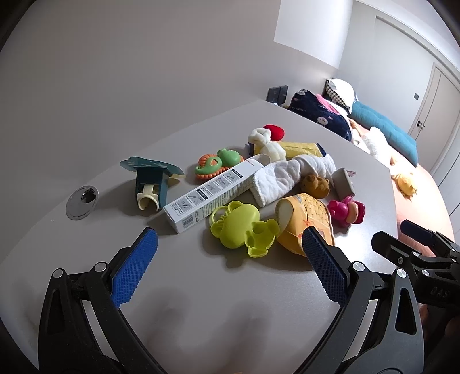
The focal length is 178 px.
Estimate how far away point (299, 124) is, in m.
0.457
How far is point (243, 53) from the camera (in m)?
0.356
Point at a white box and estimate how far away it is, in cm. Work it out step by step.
Position in the image: (212, 195)
Opposite edges: (212, 178), (226, 203)
Size in the image = √((226 - 212)² + (203 - 178)²) = 29 px
Physical size ≈ 3.5 cm
Distance from the camera = focal length × physical size / size in the image = 178 × 3.5 / 29 = 21.5 cm
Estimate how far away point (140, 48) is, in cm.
17.8
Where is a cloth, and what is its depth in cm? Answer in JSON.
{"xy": [287, 175], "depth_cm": 24.3}
